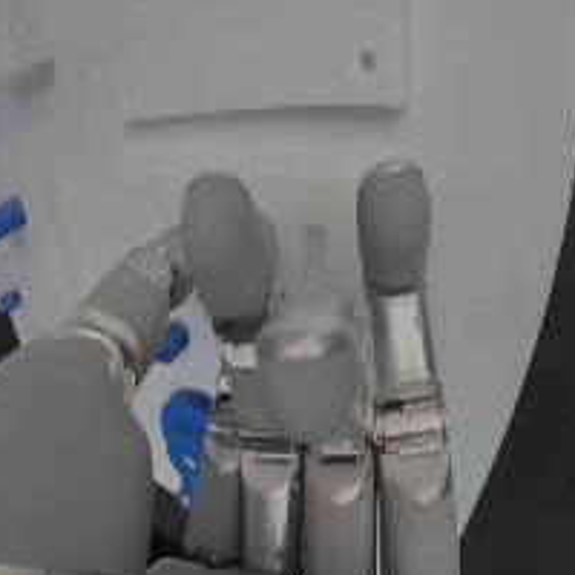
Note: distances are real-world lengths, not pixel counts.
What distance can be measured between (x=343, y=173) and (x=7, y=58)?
14.5 cm

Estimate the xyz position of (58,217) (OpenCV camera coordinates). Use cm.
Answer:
(-11.9, -3.3, 18.3)

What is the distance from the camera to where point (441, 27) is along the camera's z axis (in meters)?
0.099

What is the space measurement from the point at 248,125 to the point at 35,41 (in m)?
0.103

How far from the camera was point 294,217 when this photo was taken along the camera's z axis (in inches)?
5.00

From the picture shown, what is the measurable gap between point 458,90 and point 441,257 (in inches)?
1.62

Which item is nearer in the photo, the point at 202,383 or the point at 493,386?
the point at 493,386

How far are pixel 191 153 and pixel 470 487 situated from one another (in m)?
0.155

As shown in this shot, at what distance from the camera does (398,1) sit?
0.319 feet

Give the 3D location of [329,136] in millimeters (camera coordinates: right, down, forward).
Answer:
(14, -37, 121)

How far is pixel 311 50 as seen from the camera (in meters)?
0.111

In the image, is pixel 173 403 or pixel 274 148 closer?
pixel 274 148

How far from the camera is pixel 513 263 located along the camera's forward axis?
116 millimetres

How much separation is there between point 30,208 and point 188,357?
0.116 meters

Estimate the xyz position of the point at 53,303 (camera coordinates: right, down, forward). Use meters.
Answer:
(-0.147, 0.006, 0.217)

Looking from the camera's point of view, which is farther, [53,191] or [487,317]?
[53,191]

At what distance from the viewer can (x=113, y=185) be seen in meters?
0.161

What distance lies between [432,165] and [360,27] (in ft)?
0.123

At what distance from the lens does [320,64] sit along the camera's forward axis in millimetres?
111

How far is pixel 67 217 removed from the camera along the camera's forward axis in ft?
0.592

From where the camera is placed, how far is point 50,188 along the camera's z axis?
6.99 inches
